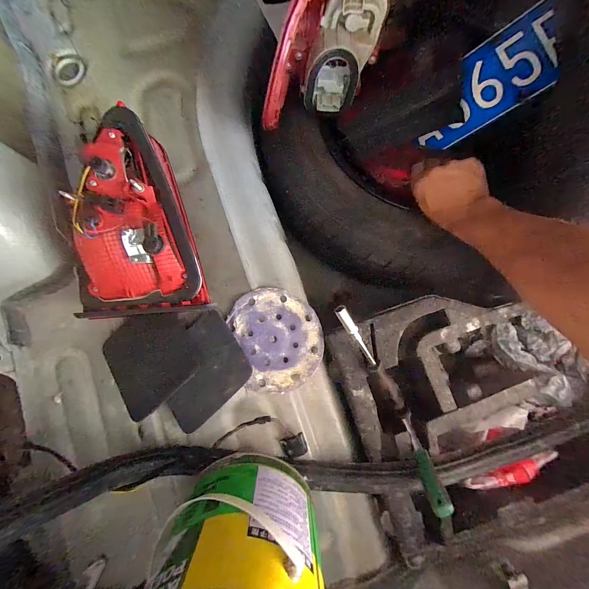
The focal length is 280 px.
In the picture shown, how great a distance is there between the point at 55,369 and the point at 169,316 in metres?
0.182

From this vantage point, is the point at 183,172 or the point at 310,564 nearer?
the point at 310,564

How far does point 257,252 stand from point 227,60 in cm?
33.2

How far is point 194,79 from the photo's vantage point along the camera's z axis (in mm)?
444

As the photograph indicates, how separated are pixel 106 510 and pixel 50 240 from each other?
36.4cm

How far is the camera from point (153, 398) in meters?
0.357

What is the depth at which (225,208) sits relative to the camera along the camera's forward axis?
0.411 meters

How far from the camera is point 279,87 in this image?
0.367m

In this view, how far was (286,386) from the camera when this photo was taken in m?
0.375

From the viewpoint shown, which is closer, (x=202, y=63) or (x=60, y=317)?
(x=60, y=317)

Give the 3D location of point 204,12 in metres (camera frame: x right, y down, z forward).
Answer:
(-0.147, -0.459, 0.454)

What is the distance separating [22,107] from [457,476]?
0.740 m

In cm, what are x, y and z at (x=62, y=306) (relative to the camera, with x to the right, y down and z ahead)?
(-33.4, 1.7, 40.0)

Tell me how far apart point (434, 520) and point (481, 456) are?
0.102 m

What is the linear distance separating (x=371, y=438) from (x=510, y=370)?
0.906 feet

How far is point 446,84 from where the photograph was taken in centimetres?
55.0

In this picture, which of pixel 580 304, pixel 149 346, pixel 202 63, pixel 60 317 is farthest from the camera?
pixel 202 63

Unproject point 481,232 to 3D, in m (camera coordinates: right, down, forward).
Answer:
(0.219, -0.073, 0.326)

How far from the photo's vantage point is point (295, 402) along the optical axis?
0.376m

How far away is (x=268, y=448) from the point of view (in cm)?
36.3

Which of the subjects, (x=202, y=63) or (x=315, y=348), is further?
(x=202, y=63)

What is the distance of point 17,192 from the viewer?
1.107 ft

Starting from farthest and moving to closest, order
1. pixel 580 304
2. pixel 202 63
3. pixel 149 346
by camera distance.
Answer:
pixel 202 63
pixel 149 346
pixel 580 304
